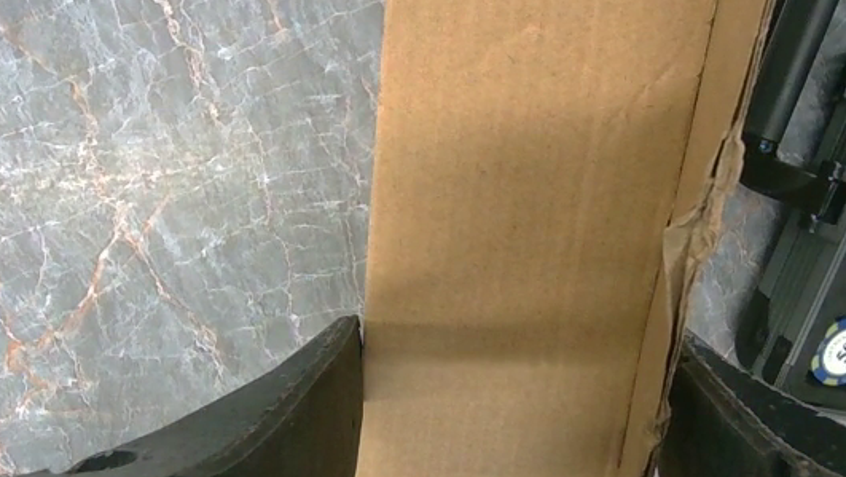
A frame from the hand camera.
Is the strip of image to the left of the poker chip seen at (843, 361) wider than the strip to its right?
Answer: Yes
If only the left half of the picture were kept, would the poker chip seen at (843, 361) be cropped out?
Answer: Yes
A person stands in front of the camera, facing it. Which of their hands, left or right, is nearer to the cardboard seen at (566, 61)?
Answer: Left
